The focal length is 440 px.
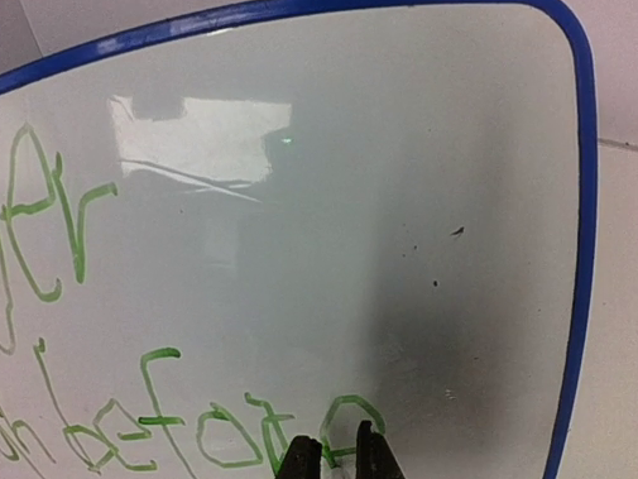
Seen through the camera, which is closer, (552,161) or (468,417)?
(552,161)

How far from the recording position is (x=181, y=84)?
0.327 feet

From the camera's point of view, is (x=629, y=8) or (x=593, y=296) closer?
(x=593, y=296)

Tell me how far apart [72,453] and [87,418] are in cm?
2.5

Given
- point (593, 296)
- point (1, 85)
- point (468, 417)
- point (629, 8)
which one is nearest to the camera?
point (1, 85)

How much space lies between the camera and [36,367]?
5.06 inches

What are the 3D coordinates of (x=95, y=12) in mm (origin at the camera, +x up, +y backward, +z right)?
(319, -503, -319)

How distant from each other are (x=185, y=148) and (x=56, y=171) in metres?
0.041

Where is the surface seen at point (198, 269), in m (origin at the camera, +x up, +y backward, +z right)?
(-0.008, -0.115, -0.032)

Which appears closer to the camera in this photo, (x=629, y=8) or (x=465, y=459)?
(x=465, y=459)

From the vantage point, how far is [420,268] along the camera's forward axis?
0.112 meters

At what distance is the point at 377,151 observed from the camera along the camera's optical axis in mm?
103

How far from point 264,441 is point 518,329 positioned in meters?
0.087

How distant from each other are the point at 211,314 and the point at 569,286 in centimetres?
10.4

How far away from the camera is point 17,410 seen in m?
0.136

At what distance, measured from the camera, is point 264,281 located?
11.5 centimetres

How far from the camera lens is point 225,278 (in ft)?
0.377

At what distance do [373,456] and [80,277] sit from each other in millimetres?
96

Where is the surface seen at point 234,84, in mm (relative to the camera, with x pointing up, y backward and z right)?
(37, -100, -21)

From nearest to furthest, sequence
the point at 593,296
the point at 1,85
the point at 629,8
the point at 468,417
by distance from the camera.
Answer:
the point at 1,85
the point at 468,417
the point at 593,296
the point at 629,8

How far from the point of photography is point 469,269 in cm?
11.2

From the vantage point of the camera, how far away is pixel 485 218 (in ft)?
0.353

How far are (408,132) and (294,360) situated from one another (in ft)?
0.230
